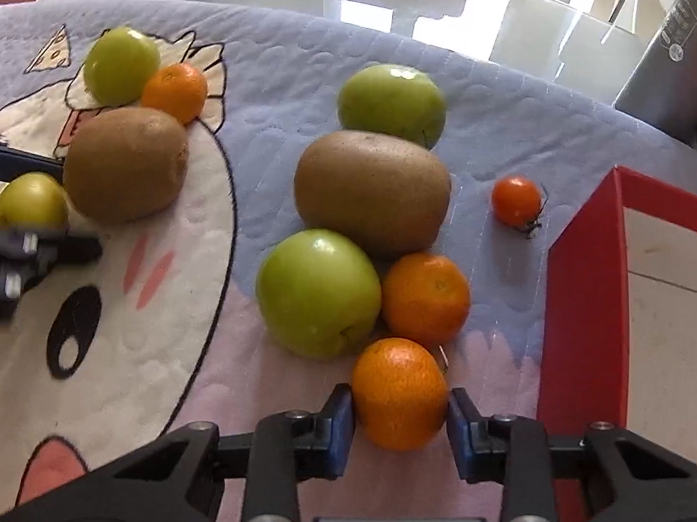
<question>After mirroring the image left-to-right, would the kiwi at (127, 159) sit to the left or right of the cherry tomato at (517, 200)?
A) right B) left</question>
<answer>A) right</answer>
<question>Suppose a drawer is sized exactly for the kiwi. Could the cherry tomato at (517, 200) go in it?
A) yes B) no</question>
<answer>A) yes</answer>
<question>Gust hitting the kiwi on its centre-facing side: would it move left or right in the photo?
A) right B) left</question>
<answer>B) left</answer>
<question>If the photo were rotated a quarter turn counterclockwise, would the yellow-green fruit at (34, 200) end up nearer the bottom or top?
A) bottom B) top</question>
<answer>A) bottom</answer>
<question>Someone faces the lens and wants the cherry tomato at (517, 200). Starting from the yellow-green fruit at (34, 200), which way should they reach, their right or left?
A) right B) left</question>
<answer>B) left</answer>
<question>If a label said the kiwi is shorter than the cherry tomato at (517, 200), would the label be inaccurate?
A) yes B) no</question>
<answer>A) yes</answer>
